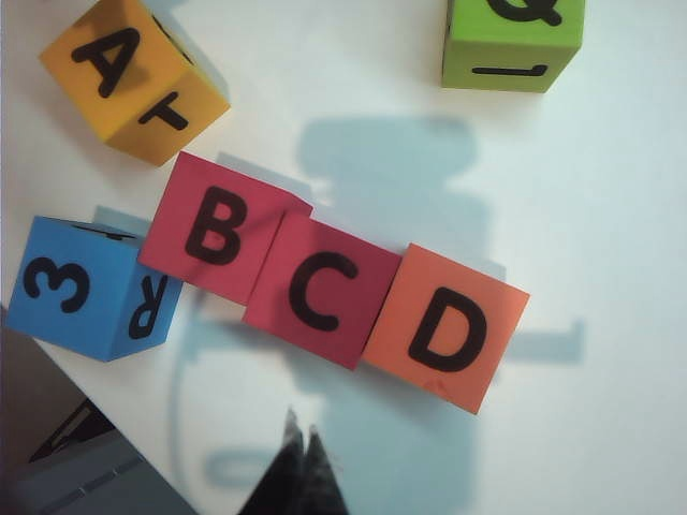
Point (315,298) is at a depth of 0.196 meters.
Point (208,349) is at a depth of 0.252 meters.
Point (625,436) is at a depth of 0.229 meters.
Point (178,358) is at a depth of 0.254 meters.
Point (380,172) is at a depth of 0.244 meters.
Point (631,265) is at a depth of 0.230 meters.
